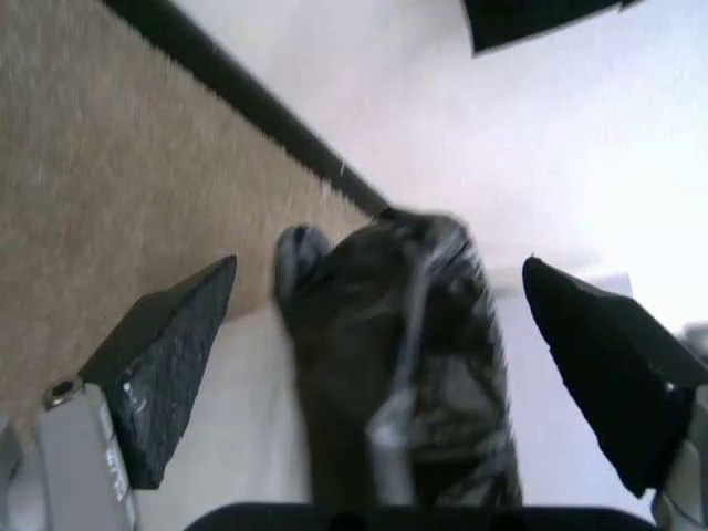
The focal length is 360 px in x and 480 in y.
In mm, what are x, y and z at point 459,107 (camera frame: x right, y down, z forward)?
(140, -157, 465)

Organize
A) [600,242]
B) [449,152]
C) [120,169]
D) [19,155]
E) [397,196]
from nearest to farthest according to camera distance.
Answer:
[19,155] < [120,169] < [449,152] < [397,196] < [600,242]

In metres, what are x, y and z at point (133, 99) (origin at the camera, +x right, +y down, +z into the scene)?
(-0.226, -0.131, 0.364)

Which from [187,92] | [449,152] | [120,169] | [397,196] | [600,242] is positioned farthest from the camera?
[600,242]

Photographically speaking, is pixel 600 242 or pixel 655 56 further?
pixel 600 242

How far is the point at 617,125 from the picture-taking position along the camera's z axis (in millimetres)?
477

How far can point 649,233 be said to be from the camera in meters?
0.73

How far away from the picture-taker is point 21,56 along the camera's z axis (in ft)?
0.96

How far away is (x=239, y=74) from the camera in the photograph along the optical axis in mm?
428

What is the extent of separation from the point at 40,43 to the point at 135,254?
0.502 ft

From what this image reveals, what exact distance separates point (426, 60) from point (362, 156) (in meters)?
0.17

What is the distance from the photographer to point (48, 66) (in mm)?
308

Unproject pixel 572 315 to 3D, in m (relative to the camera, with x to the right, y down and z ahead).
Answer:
(0.060, 0.010, 0.097)

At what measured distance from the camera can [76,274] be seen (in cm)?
30.5

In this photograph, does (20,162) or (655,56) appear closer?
(20,162)

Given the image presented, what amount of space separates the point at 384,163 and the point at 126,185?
0.36 metres

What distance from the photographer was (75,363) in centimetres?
29.5

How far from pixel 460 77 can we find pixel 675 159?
374mm

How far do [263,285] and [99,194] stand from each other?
200 mm

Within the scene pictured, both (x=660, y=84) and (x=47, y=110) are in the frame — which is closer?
(x=47, y=110)

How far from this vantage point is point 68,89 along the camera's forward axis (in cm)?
31.8

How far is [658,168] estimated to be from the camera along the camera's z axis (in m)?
0.55

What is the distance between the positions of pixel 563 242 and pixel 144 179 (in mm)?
786
